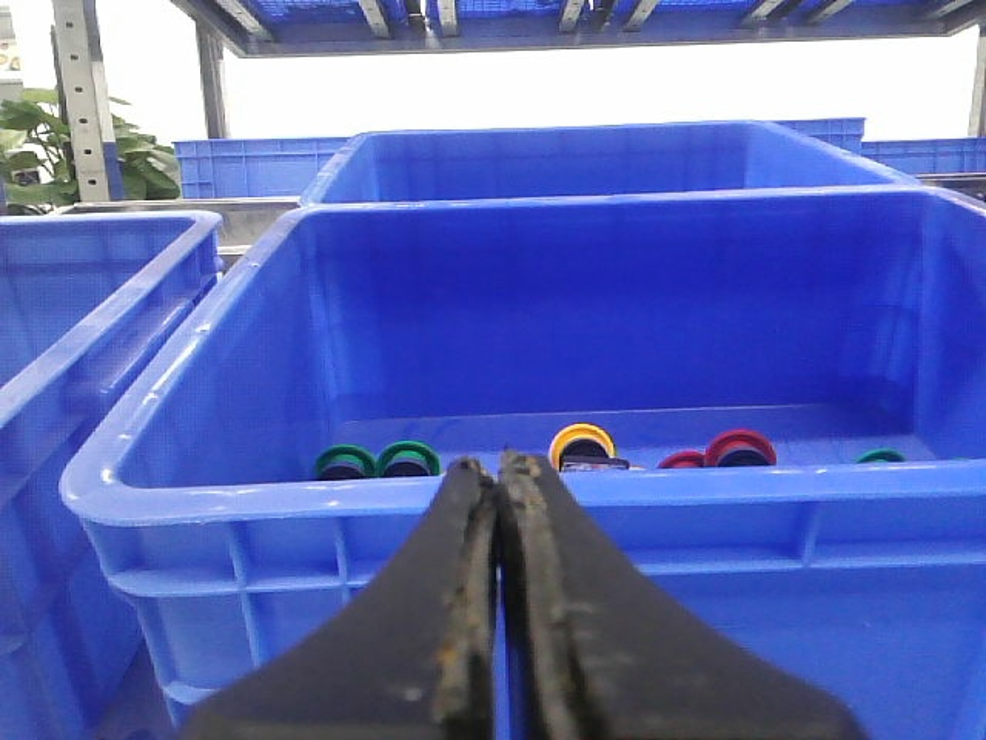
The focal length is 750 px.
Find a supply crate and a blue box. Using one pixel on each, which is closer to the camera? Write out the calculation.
Supply crate: at (666, 158), depth ≈ 80.6 cm
Blue box: at (56, 609), depth ≈ 29.0 cm
Comparison: 29.0 < 80.6
Answer: blue box
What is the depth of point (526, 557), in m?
0.087
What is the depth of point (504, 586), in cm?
10.7
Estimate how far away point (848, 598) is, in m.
0.231
